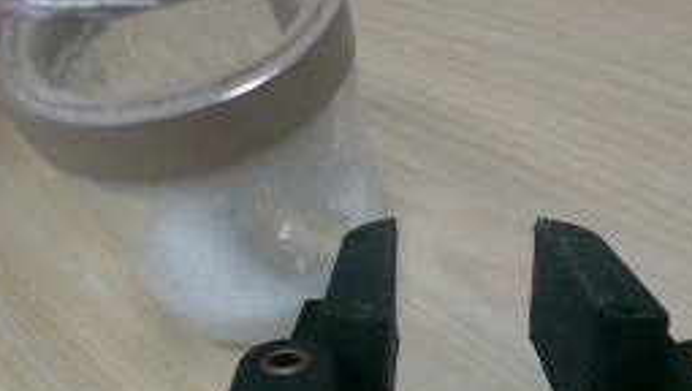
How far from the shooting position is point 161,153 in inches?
5.21

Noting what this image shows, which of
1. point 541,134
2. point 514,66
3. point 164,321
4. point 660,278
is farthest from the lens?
point 514,66

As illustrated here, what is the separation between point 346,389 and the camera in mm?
73

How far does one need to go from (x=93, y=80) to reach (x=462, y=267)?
118mm

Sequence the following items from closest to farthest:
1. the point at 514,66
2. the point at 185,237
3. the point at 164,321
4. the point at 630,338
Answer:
the point at 630,338
the point at 185,237
the point at 164,321
the point at 514,66

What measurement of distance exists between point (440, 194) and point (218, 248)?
89 millimetres

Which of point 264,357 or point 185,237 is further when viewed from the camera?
point 185,237

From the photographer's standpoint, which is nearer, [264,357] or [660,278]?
[264,357]

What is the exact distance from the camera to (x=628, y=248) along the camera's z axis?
184 millimetres

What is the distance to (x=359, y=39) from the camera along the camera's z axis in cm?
28.4

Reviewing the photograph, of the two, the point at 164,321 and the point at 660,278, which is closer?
the point at 660,278

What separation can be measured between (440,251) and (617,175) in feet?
0.237

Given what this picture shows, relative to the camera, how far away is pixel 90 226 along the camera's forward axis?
0.229m

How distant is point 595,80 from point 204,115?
0.178 m

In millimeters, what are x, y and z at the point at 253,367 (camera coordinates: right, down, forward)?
(-10, 20, 68)

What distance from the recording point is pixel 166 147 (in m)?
0.132

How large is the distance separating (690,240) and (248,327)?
0.144 m

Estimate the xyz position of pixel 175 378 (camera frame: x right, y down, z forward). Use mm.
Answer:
(-51, 55, 181)

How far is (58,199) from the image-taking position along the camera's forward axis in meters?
0.241

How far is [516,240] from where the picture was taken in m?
0.194

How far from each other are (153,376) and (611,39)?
0.230 metres

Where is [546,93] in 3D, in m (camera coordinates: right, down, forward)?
(0.084, -0.042, 0.240)

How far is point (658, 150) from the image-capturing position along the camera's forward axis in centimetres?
21.0
